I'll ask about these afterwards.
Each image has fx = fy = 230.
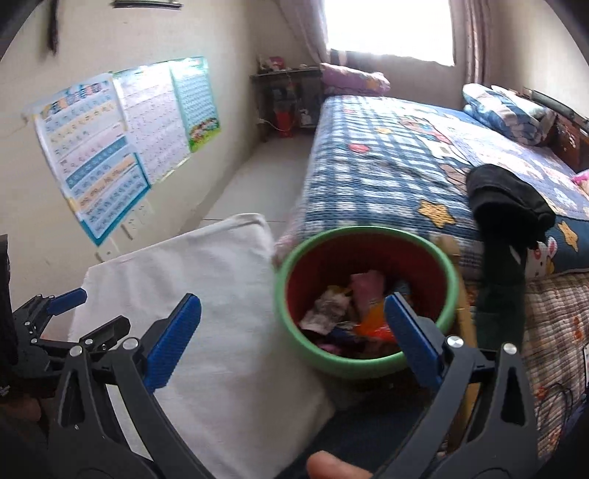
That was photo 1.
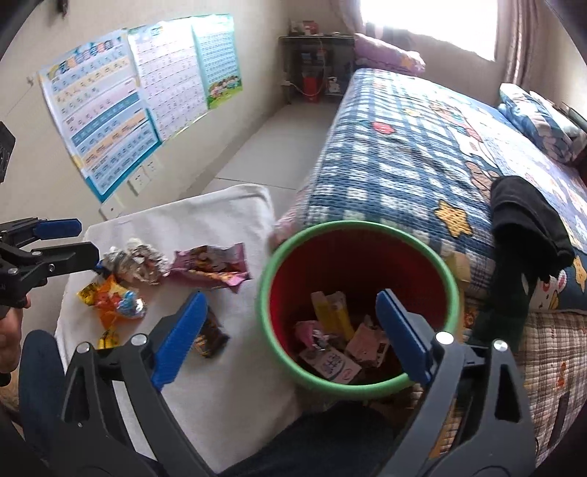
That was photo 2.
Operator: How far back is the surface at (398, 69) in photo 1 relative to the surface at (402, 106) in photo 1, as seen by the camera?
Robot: 0.438 m farther.
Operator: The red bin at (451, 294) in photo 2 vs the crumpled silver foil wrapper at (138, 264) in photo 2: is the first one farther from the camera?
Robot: No.
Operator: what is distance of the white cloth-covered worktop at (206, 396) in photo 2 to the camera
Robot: 0.234 m or so.
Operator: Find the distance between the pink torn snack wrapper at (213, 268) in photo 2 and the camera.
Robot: Around 0.326 m.
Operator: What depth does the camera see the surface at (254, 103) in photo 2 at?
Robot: 1.510 m, roughly.
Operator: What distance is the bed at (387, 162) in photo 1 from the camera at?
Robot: 0.604 m or so.
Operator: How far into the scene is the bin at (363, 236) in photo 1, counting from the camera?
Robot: About 0.373 m.
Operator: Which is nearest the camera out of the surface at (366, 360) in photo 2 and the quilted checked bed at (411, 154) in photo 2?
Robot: Closer: the surface at (366, 360) in photo 2
